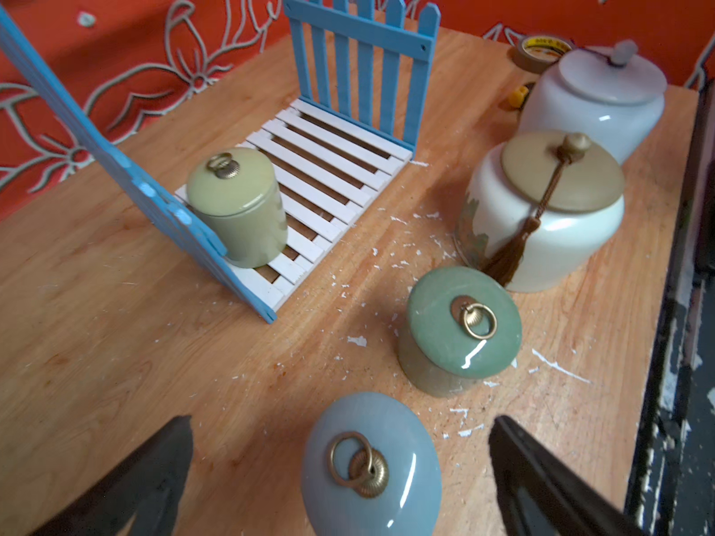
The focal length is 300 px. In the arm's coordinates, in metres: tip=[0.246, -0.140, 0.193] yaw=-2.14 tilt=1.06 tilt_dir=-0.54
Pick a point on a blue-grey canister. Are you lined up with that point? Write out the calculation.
Blue-grey canister: pixel (372, 475)
Where the gripper would land, going straight down: (345, 449)
Offset right in the image ≈ 0.014 m
Offset up in the image ≈ -0.011 m
Image right, in the arm's axes = (cos(yaw), sin(yaw)) = (cos(-2.14), sin(-2.14)) = (-0.539, -0.842)
Image up, in the arm's axes = (-sin(yaw), cos(yaw)) = (0.842, -0.539)
Move = offset right * image right + offset up * image up = 0.014 * (-0.539, -0.842) + (-0.011) * (0.842, -0.539) = (-0.017, -0.006) m
New position = tip + move = (0.246, -0.140) + (-0.017, -0.006) = (0.229, -0.146) m
Distance to move = sqrt((-0.017)^2 + (-0.006)^2) = 0.018 m
Lined up (within 0.02 m)? 0.018 < 0.02, so yes
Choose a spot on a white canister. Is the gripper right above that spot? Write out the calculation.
White canister: pixel (598, 95)
Where the gripper would land, going straight down: (345, 449)
Offset right in the image ≈ 0.259 m
Offset up in the image ≈ 0.284 m
Image right, in the arm's axes = (cos(yaw), sin(yaw)) = (cos(-2.14), sin(-2.14)) = (-0.539, -0.842)
Image up, in the arm's axes = (-sin(yaw), cos(yaw)) = (0.842, -0.539)
Move = offset right * image right + offset up * image up = 0.259 * (-0.539, -0.842) + 0.284 * (0.842, -0.539) = (0.100, -0.371) m
New position = tip + move = (0.246, -0.140) + (0.100, -0.371) = (0.346, -0.511) m
Distance to move = sqrt(0.100^2 + (-0.371)^2) = 0.384 m
Lined up (within 0.02 m)? 0.384 >= 0.02, so no
